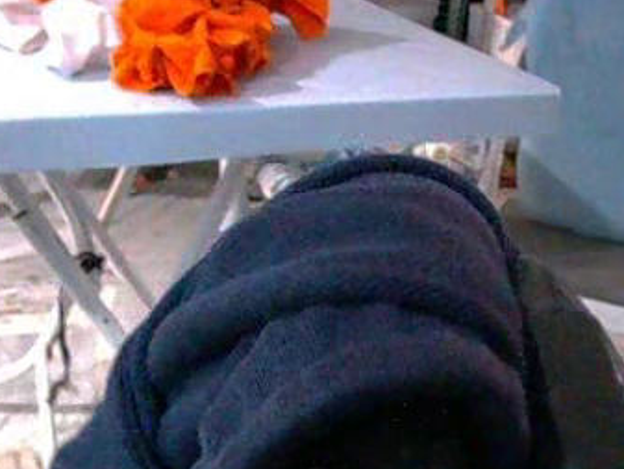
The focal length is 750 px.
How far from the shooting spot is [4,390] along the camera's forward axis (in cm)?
138.6

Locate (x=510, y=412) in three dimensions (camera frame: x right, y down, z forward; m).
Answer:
(0.016, 0.015, 0.061)

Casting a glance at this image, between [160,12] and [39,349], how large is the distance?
0.786 meters

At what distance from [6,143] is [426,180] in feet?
1.601

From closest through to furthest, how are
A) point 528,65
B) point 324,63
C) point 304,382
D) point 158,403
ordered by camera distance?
1. point 304,382
2. point 158,403
3. point 324,63
4. point 528,65

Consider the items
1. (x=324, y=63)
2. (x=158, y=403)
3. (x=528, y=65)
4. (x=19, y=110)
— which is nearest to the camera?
(x=158, y=403)

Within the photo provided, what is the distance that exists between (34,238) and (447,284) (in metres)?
0.806

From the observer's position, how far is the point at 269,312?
7.4 centimetres

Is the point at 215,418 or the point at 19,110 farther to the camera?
the point at 19,110

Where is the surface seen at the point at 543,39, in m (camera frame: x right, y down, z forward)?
(0.354, -0.296, 1.146)

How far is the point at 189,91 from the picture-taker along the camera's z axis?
56.4 centimetres

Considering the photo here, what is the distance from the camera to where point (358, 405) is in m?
0.059

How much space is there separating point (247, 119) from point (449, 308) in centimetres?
52.0

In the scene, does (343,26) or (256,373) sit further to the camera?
(343,26)

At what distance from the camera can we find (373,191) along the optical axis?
0.085 metres

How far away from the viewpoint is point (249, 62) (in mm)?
610

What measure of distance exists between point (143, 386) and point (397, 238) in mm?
40

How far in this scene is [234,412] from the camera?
7.0cm

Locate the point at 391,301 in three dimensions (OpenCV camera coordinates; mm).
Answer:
(7, 6, 67)

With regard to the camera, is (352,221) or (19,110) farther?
(19,110)

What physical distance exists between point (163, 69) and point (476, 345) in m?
0.551

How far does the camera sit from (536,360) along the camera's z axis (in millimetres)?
71

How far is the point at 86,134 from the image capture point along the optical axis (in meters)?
0.539
